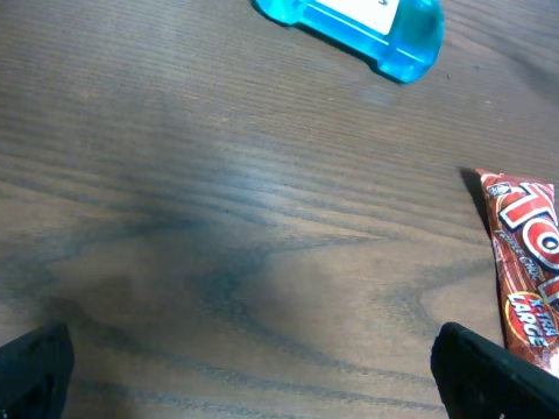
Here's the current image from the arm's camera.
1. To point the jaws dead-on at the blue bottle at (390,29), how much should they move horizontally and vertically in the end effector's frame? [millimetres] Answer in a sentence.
The gripper should go 94 mm to the right and 70 mm up.
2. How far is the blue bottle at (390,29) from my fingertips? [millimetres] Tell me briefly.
Something like 238 mm.
